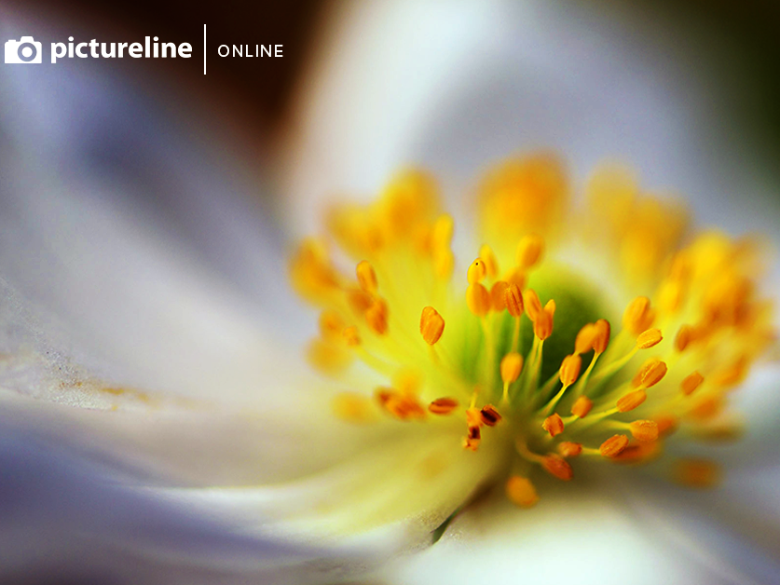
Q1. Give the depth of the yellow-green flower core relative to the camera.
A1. 4.8 cm

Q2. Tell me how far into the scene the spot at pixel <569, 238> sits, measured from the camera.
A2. 5.9 cm

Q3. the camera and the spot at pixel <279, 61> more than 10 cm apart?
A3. No

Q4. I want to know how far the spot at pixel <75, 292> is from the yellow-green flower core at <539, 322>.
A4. 1.5 cm

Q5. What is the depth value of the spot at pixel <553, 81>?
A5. 6.4 cm

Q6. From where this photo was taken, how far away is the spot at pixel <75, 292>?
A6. 4.7 cm

